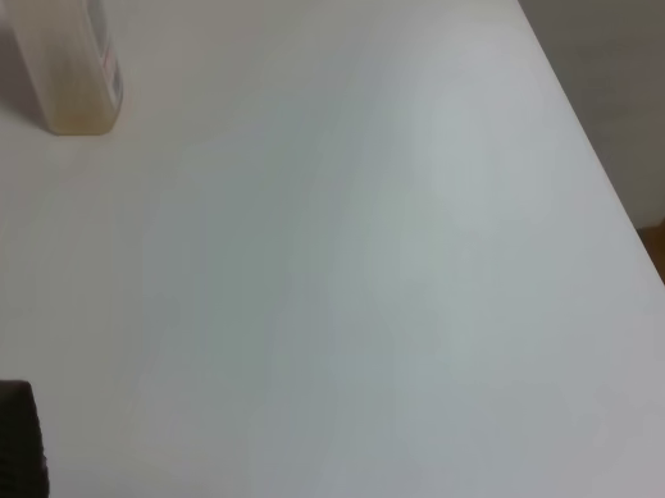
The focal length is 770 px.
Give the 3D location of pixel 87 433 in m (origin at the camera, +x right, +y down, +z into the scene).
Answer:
(-0.110, 0.083, 0.349)

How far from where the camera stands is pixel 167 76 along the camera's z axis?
52.1 cm

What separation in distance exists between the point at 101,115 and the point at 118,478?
230 mm

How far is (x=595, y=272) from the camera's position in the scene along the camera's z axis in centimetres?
43.0

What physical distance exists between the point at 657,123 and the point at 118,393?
44.58 inches

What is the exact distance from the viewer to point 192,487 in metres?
0.335

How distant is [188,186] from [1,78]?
0.517 ft

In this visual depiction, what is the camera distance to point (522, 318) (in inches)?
15.95

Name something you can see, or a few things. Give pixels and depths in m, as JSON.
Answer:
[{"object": "bottle", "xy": [59, 39], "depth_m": 0.429}]

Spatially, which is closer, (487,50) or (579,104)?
(487,50)

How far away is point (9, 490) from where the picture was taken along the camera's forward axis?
0.353 ft

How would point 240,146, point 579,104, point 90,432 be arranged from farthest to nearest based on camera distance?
point 579,104, point 240,146, point 90,432

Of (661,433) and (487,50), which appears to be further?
(487,50)

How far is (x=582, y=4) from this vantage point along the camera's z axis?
102.4 cm

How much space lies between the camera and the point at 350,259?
42.5 cm

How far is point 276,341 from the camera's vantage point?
387mm

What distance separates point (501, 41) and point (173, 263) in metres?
0.303

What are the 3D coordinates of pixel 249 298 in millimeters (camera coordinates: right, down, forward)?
(-44, 26, 403)
